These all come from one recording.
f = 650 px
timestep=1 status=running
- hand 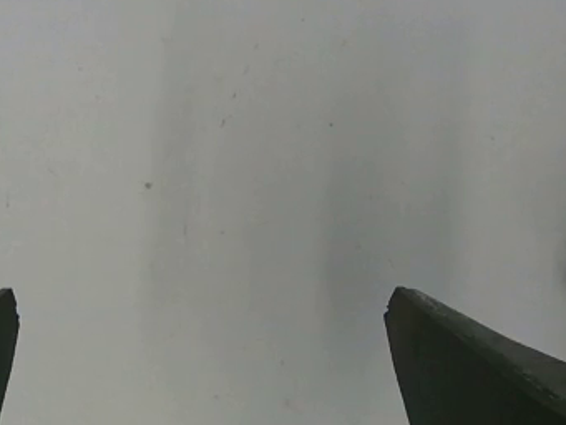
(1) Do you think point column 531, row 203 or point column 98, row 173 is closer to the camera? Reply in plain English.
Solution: Point column 531, row 203 is nearer.
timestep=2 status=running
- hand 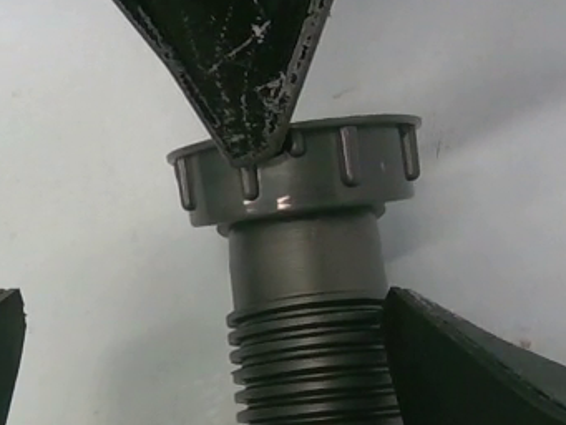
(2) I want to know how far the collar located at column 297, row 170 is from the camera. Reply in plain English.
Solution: That's 15.1 centimeters.
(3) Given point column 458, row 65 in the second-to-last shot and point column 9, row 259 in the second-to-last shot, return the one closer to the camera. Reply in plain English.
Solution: I'd say point column 458, row 65 in the second-to-last shot.
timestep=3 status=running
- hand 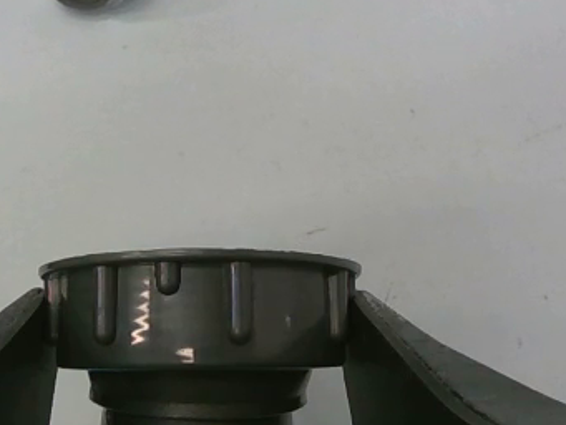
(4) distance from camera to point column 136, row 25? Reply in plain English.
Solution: I'd say 32.5 centimeters.
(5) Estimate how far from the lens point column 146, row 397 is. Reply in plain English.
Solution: Roughly 11.8 centimeters from the viewpoint.
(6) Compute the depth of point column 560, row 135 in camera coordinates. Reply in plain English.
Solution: 33.1 centimeters, roughly.
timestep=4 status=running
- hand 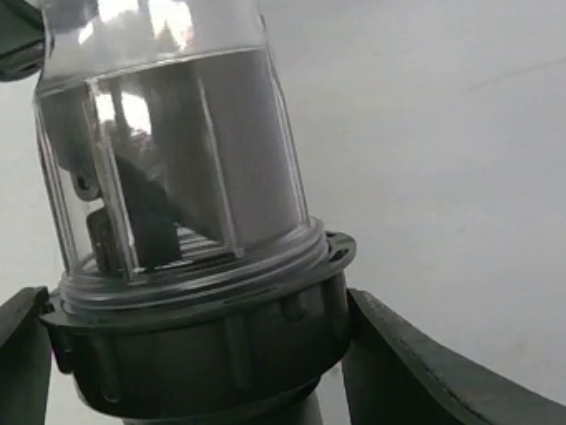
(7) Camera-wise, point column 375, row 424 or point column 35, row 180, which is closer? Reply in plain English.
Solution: The closer one is point column 375, row 424.
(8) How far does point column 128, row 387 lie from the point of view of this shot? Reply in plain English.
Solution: It's about 11.7 centimeters away.
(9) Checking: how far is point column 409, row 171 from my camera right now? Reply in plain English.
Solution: Somewhere near 33.8 centimeters.
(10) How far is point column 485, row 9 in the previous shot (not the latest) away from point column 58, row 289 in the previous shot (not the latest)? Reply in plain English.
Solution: The distance is about 30.9 centimeters.
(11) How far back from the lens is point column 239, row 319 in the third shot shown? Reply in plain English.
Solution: Approximately 11.7 centimeters.
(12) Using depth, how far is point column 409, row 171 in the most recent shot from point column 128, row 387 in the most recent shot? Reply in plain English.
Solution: It's about 24.5 centimeters.
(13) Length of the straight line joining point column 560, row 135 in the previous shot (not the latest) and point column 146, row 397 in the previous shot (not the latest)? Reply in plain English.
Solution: About 27.5 centimeters, straight-line.
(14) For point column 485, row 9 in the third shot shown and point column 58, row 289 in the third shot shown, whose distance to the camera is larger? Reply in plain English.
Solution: Looks like point column 485, row 9 in the third shot shown.
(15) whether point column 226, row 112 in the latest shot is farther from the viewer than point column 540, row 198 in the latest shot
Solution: No.
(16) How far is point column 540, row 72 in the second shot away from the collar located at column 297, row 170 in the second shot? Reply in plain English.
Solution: It comes to 14.8 centimeters.
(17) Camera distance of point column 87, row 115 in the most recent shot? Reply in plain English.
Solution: It's 11.8 centimeters away.
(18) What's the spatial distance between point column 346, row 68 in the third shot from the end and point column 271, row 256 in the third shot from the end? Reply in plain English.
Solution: 12.8 centimeters
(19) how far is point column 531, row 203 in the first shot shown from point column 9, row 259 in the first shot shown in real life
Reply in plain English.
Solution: It's about 31.6 centimeters.
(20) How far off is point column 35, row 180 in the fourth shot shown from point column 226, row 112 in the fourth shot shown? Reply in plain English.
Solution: Somewhere around 21.7 centimeters.
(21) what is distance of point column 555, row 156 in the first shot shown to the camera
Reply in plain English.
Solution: Somewhere near 32.7 centimeters.
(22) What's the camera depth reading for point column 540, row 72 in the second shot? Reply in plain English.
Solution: Its depth is about 25.8 centimeters.
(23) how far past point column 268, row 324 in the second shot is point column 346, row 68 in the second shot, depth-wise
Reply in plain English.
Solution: Close to 11.0 centimeters.
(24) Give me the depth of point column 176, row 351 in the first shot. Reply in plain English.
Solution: The depth is 36.9 centimeters.
